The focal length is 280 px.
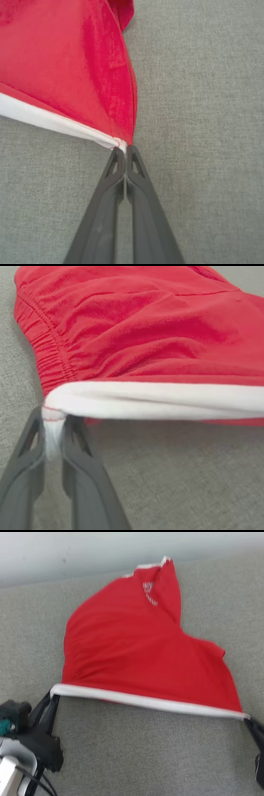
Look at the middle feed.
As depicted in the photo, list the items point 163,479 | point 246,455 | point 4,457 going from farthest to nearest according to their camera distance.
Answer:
point 246,455 → point 163,479 → point 4,457

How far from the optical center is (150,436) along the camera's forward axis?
0.144m

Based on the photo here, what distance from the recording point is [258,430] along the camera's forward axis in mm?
172

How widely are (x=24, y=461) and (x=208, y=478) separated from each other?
9.5 cm

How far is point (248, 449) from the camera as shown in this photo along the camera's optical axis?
0.160 m

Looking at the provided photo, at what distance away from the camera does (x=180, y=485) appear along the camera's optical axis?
0.133 metres

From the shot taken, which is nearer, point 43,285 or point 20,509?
point 20,509

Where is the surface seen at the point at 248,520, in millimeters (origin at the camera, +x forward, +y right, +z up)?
(135, 47, -51)

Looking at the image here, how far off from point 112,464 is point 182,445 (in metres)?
0.038

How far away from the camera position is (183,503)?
12.8cm

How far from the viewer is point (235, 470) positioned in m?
0.150

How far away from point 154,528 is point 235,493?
0.044m

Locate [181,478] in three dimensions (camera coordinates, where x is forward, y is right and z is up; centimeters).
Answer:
(13.6, 2.1, -3.5)

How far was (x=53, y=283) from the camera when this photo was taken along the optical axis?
0.174 metres

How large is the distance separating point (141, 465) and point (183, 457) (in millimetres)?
22

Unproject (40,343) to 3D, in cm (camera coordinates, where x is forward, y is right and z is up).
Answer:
(15.0, -5.0, 3.1)

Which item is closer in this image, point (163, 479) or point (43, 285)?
point (163, 479)

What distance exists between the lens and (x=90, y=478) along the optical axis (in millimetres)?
70

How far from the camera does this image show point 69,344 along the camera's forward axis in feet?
0.492

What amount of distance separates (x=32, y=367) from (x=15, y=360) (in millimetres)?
11

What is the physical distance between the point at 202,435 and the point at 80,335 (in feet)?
0.267

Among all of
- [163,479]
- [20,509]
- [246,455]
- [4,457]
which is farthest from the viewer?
[246,455]

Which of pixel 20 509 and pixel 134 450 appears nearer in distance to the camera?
pixel 20 509
